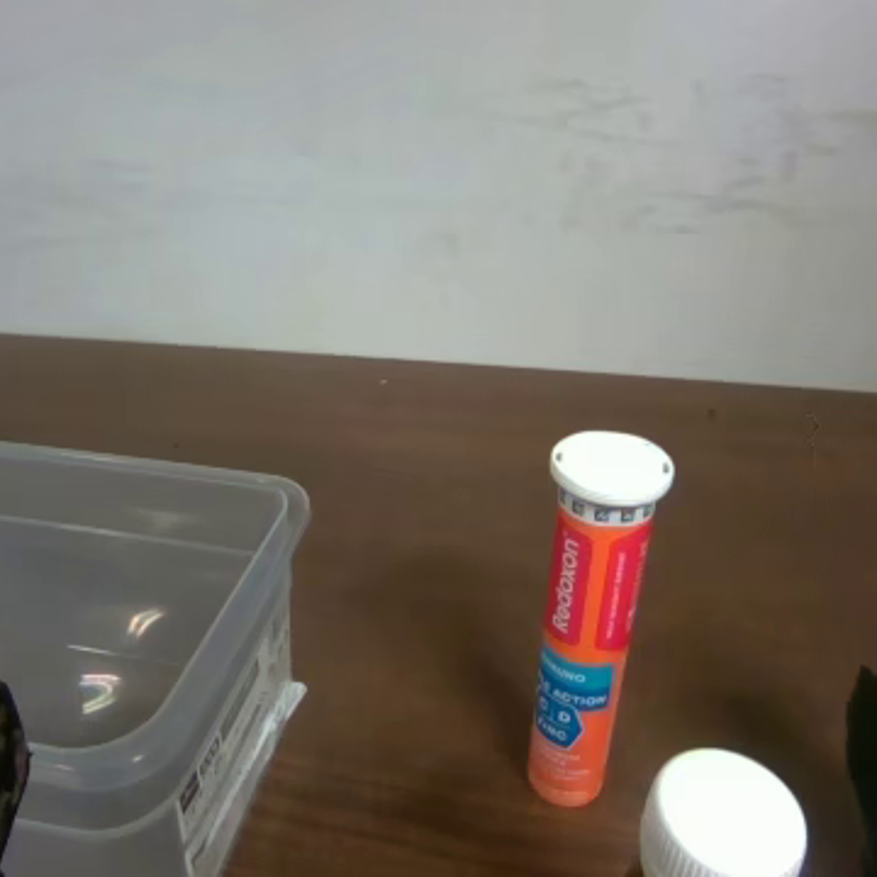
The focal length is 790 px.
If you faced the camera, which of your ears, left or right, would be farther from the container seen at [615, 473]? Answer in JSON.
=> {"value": "right"}
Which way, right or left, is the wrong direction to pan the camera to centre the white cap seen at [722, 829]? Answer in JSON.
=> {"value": "left"}
